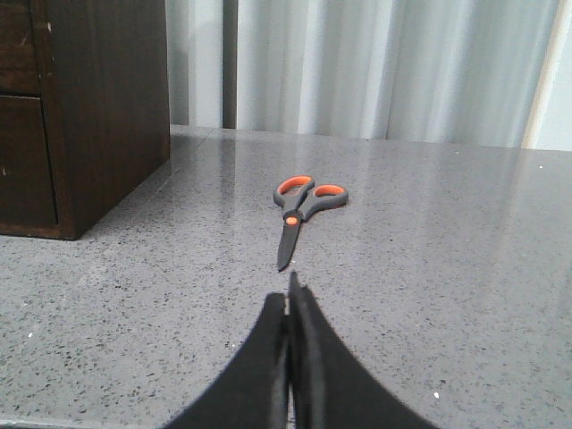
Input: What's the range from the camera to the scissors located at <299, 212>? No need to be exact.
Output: roughly 17 in
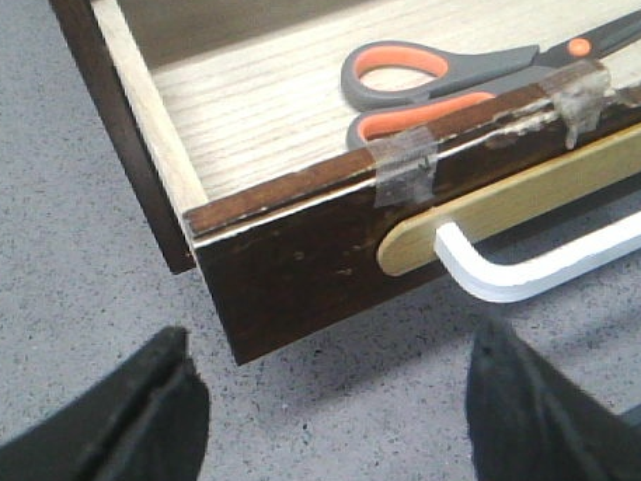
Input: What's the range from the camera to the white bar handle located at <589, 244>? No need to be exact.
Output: roughly 9 in
